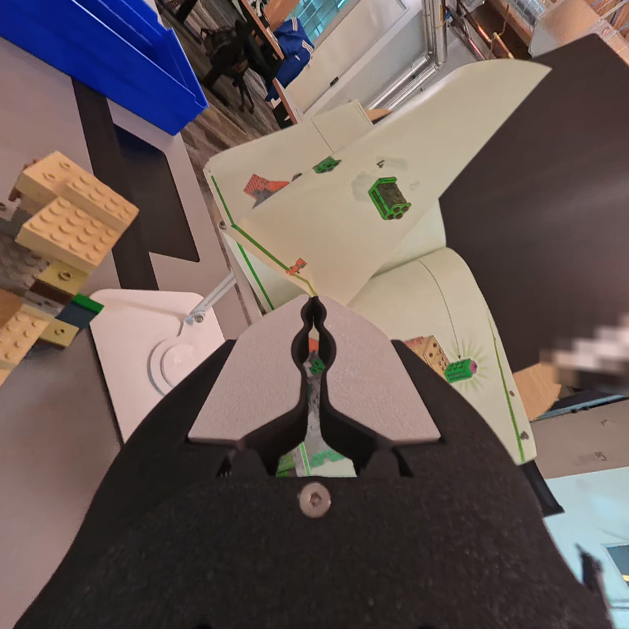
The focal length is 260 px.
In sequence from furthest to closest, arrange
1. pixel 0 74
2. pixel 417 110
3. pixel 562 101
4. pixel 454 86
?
1. pixel 0 74
2. pixel 562 101
3. pixel 454 86
4. pixel 417 110

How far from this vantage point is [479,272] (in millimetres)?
235

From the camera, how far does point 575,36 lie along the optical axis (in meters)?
2.08

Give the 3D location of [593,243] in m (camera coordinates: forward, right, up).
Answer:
(0.236, 0.249, 0.064)

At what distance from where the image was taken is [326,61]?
4314 millimetres

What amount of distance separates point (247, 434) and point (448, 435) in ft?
0.16

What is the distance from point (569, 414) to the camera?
4433 mm

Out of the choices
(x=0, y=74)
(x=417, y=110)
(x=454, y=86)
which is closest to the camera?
(x=417, y=110)

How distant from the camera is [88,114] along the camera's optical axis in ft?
1.33

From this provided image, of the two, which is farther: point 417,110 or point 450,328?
point 450,328

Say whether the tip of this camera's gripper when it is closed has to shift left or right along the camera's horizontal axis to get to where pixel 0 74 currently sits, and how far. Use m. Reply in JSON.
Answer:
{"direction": "left", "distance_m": 0.386}

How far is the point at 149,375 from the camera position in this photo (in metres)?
0.30

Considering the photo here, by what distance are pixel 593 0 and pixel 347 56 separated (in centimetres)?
303.4

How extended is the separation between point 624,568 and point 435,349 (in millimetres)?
5410

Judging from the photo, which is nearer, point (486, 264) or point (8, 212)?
point (8, 212)

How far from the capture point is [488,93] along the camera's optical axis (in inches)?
7.53

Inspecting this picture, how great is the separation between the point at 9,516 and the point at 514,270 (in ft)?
1.43

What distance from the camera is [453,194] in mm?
254

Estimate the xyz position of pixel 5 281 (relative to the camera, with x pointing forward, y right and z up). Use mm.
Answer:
(168, -197, 21)

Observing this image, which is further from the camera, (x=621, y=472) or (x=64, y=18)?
(x=621, y=472)

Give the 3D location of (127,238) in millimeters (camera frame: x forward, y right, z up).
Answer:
(365, -258, 105)

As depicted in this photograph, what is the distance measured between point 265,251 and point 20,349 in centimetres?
15.9

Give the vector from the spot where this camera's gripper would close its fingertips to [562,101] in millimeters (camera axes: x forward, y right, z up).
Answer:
(126, 254, 210)

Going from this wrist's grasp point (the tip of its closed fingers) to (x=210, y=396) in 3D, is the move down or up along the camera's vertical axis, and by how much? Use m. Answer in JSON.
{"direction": "down", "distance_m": 0.032}

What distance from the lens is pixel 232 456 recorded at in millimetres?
61

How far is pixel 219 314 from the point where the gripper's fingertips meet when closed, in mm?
338

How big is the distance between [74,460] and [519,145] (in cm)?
50.3
